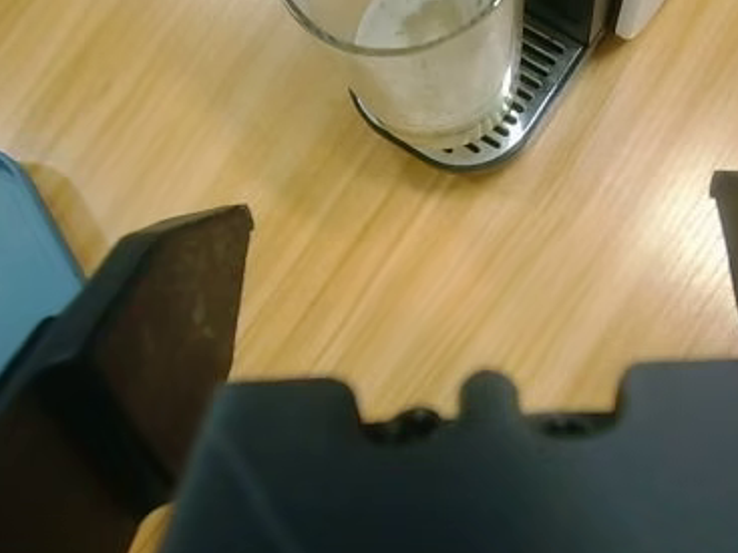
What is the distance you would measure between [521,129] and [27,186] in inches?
8.86

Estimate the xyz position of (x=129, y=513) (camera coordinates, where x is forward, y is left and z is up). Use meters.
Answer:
(0.093, 0.033, -0.033)

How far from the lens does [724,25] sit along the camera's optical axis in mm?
237

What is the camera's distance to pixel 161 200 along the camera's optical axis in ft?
0.970

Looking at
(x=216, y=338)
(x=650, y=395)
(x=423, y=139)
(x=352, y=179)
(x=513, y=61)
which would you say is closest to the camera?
(x=650, y=395)

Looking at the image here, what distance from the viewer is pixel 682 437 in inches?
1.89

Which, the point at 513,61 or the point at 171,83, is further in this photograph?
the point at 171,83

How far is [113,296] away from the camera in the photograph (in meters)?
0.088

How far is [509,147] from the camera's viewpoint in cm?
22.9

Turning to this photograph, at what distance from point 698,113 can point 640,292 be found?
8.4cm

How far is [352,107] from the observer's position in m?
0.278

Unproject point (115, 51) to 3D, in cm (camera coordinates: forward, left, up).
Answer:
(31.3, 12.1, 11.0)

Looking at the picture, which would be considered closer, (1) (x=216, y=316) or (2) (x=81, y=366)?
(2) (x=81, y=366)

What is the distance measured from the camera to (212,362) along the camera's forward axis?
0.358ft

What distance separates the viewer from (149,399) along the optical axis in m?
0.091

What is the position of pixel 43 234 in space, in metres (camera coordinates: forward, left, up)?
(0.306, 0.146, 0.020)

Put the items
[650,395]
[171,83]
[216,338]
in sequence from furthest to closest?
[171,83] > [216,338] > [650,395]

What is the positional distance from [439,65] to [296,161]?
0.402ft

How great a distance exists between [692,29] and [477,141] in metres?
0.116

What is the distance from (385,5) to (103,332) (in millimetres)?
197

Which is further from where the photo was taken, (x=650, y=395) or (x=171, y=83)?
(x=171, y=83)

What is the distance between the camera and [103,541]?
0.087 metres

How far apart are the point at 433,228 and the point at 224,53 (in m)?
0.134
